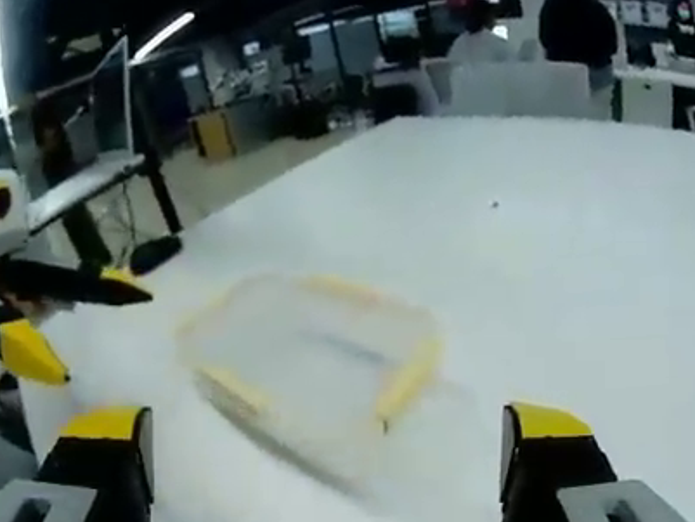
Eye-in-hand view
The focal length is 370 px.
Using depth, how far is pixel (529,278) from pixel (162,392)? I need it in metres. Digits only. 0.367
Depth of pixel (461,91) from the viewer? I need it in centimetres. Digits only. 101.9
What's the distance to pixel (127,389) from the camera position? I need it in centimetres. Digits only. 30.0
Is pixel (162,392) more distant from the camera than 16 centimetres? Yep.
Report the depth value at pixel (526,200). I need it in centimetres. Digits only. 47.5
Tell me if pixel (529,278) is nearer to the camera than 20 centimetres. Nope.
